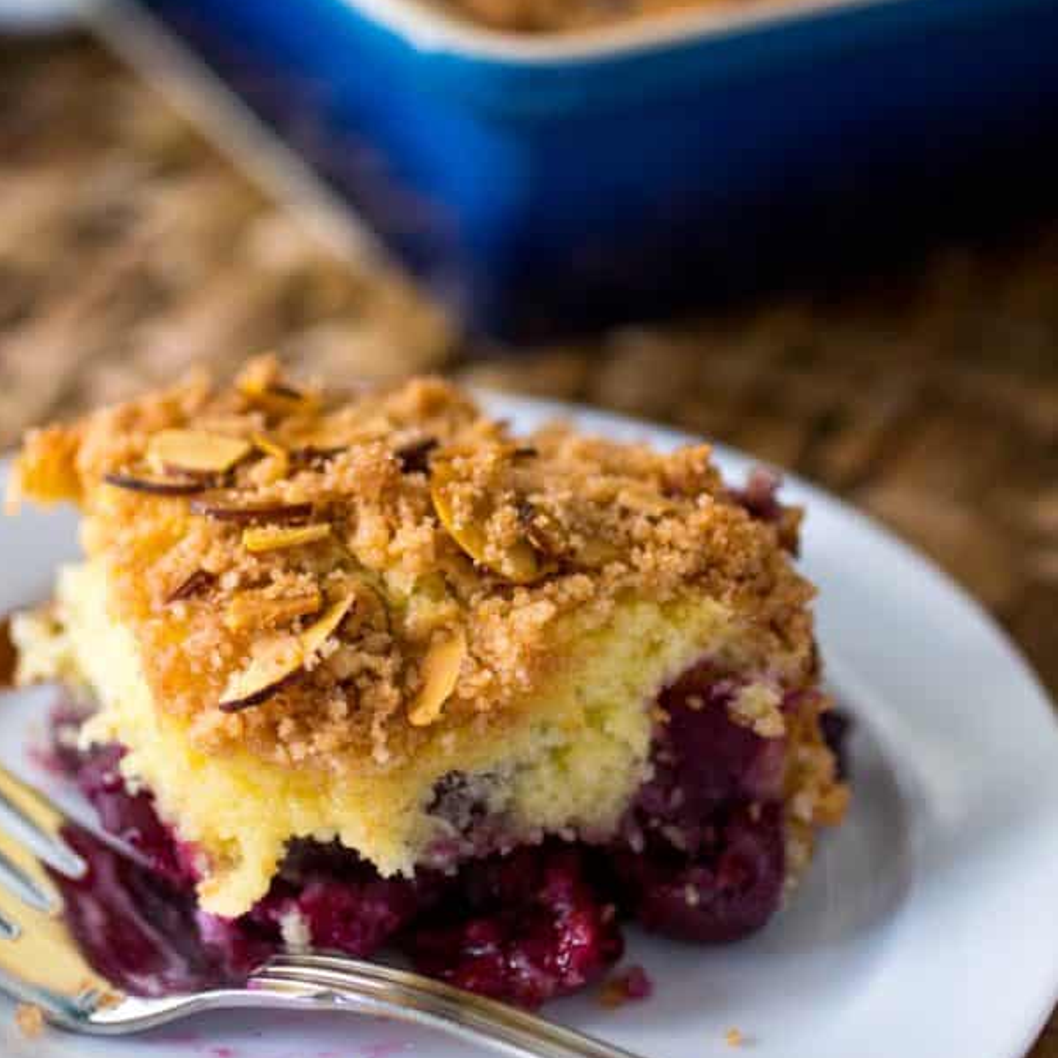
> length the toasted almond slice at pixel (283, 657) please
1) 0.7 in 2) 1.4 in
1)
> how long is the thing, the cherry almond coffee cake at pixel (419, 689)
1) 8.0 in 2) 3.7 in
2)
